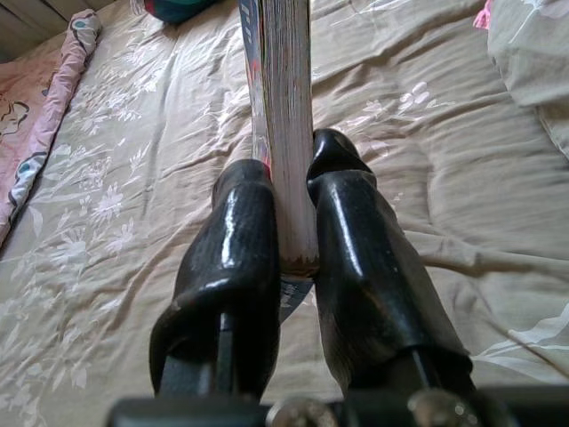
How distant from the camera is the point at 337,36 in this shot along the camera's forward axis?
0.60m

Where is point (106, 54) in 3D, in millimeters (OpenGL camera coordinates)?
(-510, 452, -1029)

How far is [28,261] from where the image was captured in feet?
2.19

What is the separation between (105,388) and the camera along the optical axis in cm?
44.7

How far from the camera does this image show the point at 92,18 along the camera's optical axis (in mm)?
1081

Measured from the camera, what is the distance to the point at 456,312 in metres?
0.32

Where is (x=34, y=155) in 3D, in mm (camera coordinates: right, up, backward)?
(-582, 128, -833)

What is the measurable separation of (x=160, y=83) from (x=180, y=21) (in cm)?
22.7

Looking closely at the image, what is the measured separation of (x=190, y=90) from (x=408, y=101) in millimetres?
452

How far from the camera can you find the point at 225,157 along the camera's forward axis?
576 millimetres

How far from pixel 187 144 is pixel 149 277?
0.827 ft

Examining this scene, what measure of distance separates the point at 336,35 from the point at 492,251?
1.473 feet

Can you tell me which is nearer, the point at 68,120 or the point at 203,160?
the point at 203,160

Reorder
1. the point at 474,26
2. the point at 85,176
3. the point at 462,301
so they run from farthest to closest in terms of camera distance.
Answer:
the point at 85,176, the point at 474,26, the point at 462,301

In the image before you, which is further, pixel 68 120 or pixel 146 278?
pixel 68 120

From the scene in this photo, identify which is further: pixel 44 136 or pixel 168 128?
pixel 44 136

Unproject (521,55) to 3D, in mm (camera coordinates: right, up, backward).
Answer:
(244, 156, -354)

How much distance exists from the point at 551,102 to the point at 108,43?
114.2 centimetres

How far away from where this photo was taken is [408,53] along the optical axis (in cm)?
51.3

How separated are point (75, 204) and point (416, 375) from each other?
0.78 m

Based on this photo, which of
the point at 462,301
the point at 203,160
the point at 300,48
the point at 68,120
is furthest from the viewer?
the point at 68,120

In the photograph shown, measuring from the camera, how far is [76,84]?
98.8 centimetres

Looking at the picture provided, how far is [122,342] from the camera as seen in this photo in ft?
1.55
